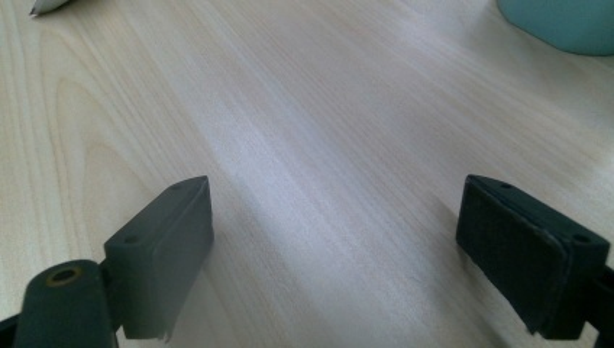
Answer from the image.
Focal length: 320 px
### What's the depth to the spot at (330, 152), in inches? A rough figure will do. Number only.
5

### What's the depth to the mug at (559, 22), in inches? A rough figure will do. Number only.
5

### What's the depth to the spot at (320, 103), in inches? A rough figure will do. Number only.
5

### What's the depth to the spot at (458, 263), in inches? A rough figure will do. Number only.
4

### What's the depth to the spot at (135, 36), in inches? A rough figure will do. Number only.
6

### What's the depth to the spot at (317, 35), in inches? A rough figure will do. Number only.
6

